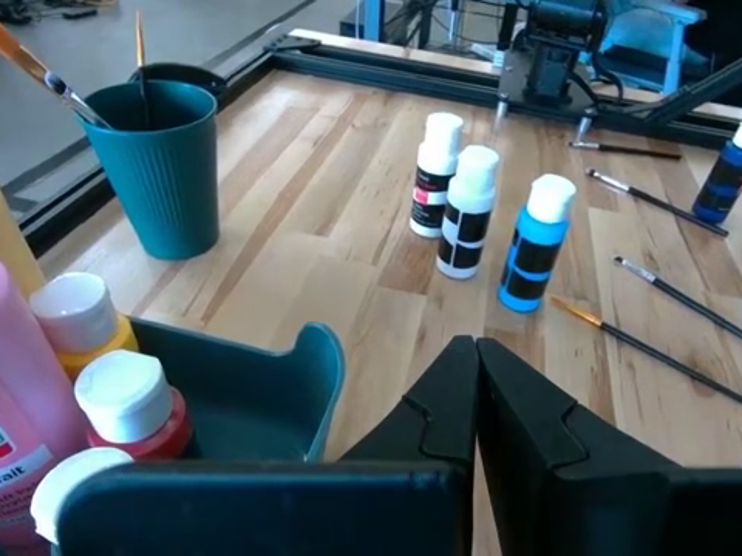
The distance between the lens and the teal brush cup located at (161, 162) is 31 centimeters.
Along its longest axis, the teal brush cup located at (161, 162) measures 12 centimeters.
